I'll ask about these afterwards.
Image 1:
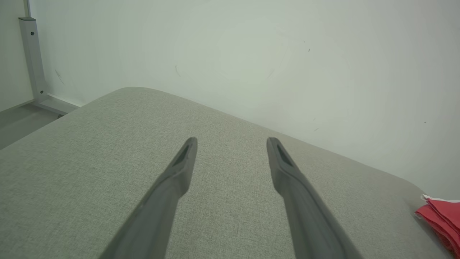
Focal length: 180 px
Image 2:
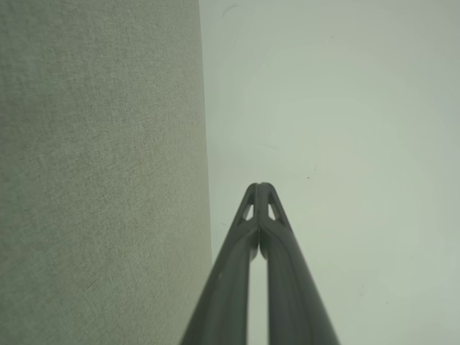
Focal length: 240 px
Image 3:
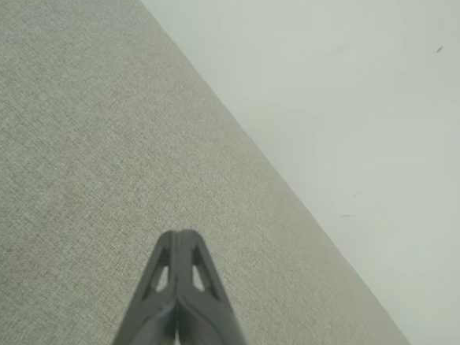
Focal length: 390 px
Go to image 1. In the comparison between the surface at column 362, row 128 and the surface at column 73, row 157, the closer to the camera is the surface at column 73, row 157.
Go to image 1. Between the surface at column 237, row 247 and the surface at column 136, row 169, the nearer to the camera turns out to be the surface at column 237, row 247.
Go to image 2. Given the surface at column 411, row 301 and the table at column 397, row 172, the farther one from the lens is the surface at column 411, row 301.
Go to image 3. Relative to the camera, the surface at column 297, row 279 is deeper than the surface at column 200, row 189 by 2.2 inches.
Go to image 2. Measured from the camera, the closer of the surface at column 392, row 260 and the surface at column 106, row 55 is the surface at column 106, row 55.
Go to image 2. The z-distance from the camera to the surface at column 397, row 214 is 24.0 inches.
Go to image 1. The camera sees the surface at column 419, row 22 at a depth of 19.0 inches.
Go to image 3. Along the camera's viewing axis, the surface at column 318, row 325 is 12.8 inches out.
